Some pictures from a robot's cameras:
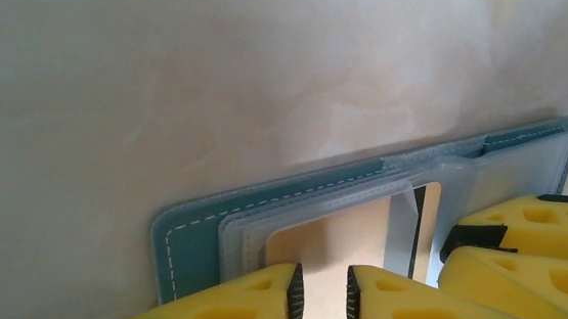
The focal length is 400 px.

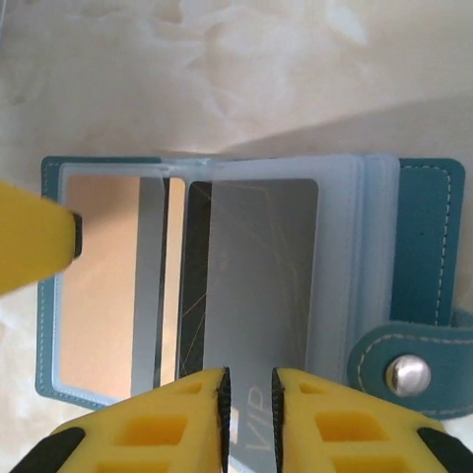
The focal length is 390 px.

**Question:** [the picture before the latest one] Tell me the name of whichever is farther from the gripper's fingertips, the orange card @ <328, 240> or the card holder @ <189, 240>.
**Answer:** the card holder

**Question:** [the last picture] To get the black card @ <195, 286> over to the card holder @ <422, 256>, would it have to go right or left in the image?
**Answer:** right

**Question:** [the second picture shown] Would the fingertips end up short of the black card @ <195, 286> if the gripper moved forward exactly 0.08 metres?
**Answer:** no

